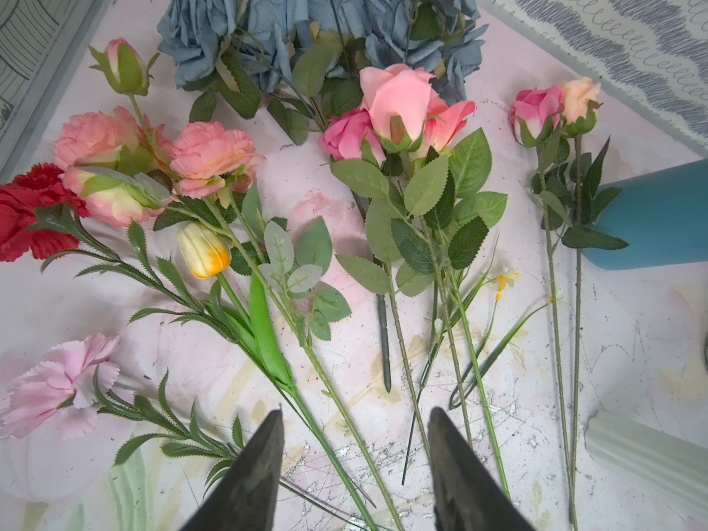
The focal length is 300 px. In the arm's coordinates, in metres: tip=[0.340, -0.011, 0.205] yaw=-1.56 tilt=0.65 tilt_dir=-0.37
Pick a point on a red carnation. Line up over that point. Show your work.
Red carnation: pixel (3, 204)
Spot straight below the gripper: (302, 347)
Error right in the image ≈ -0.187 m
Error up in the image ≈ 0.092 m
Image right, in the arm's axes = (cos(yaw), sin(yaw)) = (cos(-1.56), sin(-1.56)) = (0.011, -1.000)
Image up, in the arm's axes = (-sin(yaw), cos(yaw)) = (1.000, 0.011)
Move = error right × image right + error up × image up = -0.187 × (0.011, -1.000) + 0.092 × (1.000, 0.011) = (0.090, 0.188) m
New position = tip + move = (0.340, -0.011) + (0.090, 0.188) = (0.430, 0.177) m
Distance to move = √(0.090² + 0.188²) = 0.208 m
Lined up before the move (within 0.02 m)? 0.208 ≥ 0.02, so no
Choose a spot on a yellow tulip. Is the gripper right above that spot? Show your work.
Yellow tulip: pixel (204, 251)
Spot straight below the gripper: (302, 347)
Error right in the image ≈ -0.077 m
Error up in the image ≈ 0.073 m
Image right, in the arm's axes = (cos(yaw), sin(yaw)) = (cos(-1.56), sin(-1.56)) = (0.011, -1.000)
Image up, in the arm's axes = (-sin(yaw), cos(yaw)) = (1.000, 0.011)
Move = error right × image right + error up × image up = -0.077 × (0.011, -1.000) + 0.073 × (1.000, 0.011) = (0.072, 0.078) m
New position = tip + move = (0.340, -0.011) + (0.072, 0.078) = (0.412, 0.067) m
Distance to move = √(0.072² + 0.078²) = 0.106 m
Lined up (within 0.02 m)? 0.106 ≥ 0.02, so no
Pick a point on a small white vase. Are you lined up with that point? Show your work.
Small white vase: pixel (638, 458)
Spot straight below the gripper: (302, 347)
Error right in the image ≈ 0.334 m
Error up in the image ≈ -0.112 m
Image right, in the arm's axes = (cos(yaw), sin(yaw)) = (cos(-1.56), sin(-1.56)) = (0.011, -1.000)
Image up, in the arm's axes = (-sin(yaw), cos(yaw)) = (1.000, 0.011)
Move = error right × image right + error up × image up = 0.334 × (0.011, -1.000) + (-0.112) × (1.000, 0.011) = (-0.108, -0.335) m
New position = tip + move = (0.340, -0.011) + (-0.108, -0.335) = (0.232, -0.346) m
Distance to move = √((-0.108)² + (-0.335)²) = 0.352 m
Lined up (within 0.02 m)? 0.352 ≥ 0.02, so no
